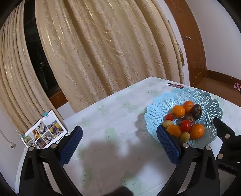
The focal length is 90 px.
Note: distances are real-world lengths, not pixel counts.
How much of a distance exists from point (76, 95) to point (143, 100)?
53.3cm

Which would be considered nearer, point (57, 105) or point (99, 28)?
point (99, 28)

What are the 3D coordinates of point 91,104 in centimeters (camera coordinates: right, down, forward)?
(-22.1, 3.5, 72.4)

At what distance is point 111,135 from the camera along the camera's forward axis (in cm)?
29.0

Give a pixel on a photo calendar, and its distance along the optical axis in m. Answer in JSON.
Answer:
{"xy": [44, 130], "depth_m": 0.332}

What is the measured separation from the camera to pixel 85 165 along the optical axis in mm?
209

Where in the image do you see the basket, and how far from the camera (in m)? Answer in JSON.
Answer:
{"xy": [158, 111], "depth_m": 0.259}

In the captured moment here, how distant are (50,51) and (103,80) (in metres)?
0.503

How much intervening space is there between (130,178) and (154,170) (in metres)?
0.055

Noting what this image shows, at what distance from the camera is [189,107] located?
0.205 m

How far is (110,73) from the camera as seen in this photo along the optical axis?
2.440 feet

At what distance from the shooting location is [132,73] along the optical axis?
0.818m

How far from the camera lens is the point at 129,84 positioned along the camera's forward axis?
732 mm

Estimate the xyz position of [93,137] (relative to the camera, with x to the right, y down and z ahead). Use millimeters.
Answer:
(-95, 137, 312)

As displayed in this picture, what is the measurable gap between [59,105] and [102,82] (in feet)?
1.435

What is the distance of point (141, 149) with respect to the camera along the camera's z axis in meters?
0.205

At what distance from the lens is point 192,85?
50.47 inches

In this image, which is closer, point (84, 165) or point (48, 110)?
point (84, 165)
